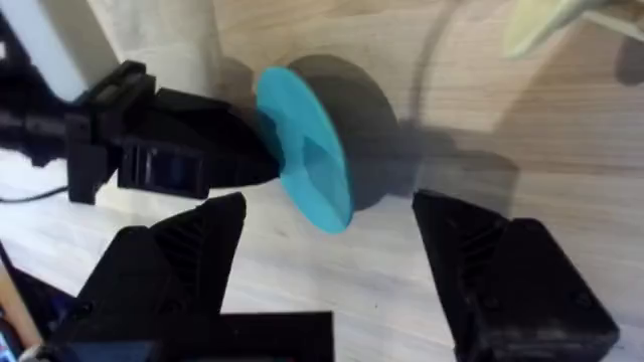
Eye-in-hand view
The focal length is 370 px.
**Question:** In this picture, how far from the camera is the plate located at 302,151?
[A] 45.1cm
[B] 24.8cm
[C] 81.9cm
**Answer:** B

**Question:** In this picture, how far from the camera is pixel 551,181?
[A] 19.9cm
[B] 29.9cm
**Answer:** A

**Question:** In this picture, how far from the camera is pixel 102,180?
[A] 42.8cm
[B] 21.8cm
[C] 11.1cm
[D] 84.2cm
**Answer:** B

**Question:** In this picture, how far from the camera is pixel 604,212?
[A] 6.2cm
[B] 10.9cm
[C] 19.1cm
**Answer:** C

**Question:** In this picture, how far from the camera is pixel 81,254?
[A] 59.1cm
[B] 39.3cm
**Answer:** A

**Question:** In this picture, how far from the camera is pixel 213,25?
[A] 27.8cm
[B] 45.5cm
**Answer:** A

